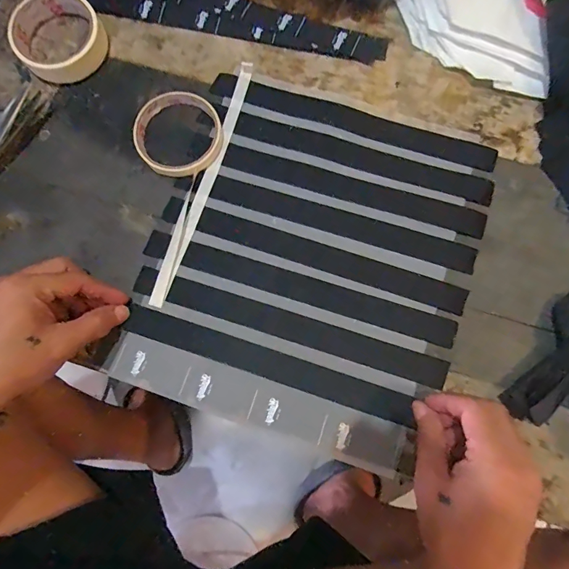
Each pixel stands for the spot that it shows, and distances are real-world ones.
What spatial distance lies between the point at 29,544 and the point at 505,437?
0.406 m

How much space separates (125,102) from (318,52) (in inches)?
8.19

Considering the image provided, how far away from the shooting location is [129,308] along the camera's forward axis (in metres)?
0.357

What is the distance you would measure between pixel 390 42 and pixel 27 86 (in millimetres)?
377

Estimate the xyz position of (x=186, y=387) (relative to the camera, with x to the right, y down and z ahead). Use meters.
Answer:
(-0.085, 0.089, 0.339)

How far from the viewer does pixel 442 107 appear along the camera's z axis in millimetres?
395

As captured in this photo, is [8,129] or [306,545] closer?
[8,129]

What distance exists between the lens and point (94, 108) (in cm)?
40.2

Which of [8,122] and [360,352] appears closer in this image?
[360,352]

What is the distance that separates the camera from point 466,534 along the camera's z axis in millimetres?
247

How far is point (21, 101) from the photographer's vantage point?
38.8cm

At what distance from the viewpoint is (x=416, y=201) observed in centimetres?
37.1

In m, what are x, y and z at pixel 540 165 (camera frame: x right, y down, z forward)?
(0.248, -0.116, 0.379)

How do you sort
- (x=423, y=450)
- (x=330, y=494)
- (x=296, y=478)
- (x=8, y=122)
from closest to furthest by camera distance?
(x=423, y=450) < (x=8, y=122) < (x=330, y=494) < (x=296, y=478)

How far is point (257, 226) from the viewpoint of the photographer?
1.223 feet

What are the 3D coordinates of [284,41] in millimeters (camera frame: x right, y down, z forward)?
(0, -258, 415)

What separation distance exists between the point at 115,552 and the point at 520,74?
612 mm

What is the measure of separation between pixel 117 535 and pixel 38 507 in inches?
3.14

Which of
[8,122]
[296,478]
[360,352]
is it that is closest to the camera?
[360,352]

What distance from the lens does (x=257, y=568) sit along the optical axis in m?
0.420

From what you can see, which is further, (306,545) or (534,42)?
(306,545)

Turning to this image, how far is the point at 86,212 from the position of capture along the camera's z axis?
376 mm

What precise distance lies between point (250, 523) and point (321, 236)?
0.563 metres
